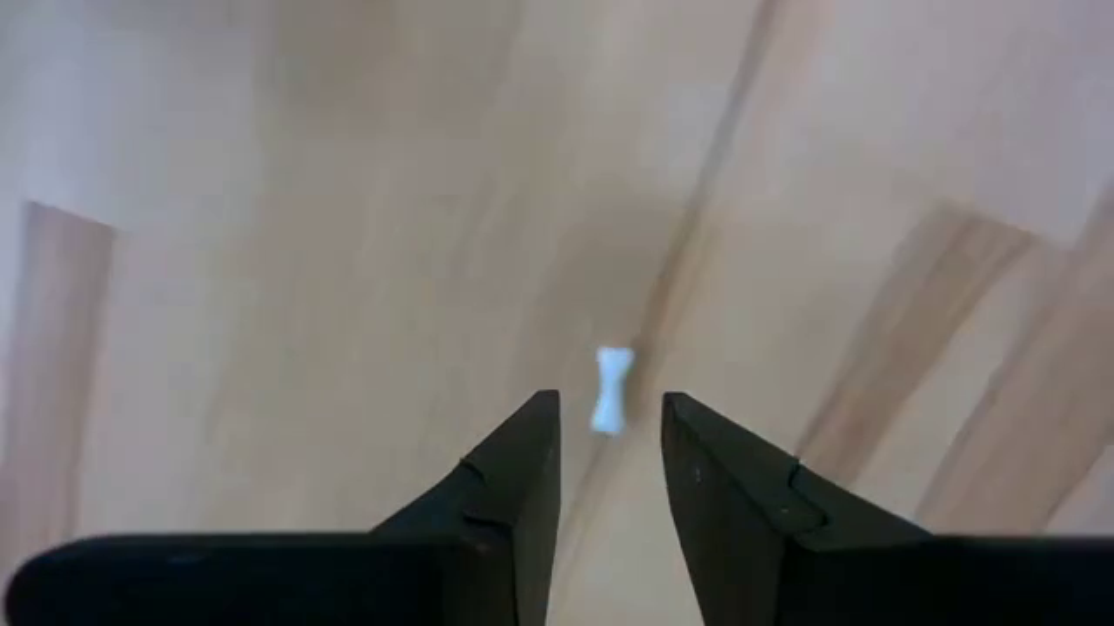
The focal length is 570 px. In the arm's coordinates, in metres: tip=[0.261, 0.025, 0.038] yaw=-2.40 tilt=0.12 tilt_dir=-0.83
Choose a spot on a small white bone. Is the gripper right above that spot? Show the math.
Small white bone: pixel (613, 357)
Spot straight below the gripper: (599, 347)
Error right in the image ~ 0.004 m
Error up in the image ~ -0.003 m
Image right, in the arm's axes = (cos(yaw), sin(yaw)) = (cos(-2.40), sin(-2.40)) = (-0.737, -0.675)
Image up, in the arm's axes = (-sin(yaw), cos(yaw)) = (0.675, -0.737)
Move = error right * image right + error up * image up = 0.004 * (-0.737, -0.675) + (-0.003) * (0.675, -0.737) = (-0.005, 0.000) m
Target = tip + move = (0.261, 0.025) + (-0.005, 0.000) = (0.256, 0.025) m
Distance to move = sqrt((-0.005)**2 + 0.000**2) = 0.005 m
Lined up (within 0.02 m)? 0.005 < 0.02, so yes
